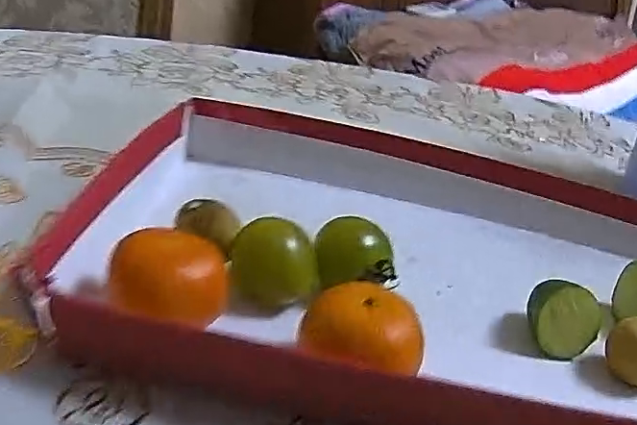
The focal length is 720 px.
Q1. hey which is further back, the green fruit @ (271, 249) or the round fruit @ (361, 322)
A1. the green fruit

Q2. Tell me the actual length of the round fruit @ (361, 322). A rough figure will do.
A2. ~4 cm

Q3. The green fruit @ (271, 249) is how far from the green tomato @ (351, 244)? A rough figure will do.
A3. ~4 cm

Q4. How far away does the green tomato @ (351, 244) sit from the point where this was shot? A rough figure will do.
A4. ~29 cm

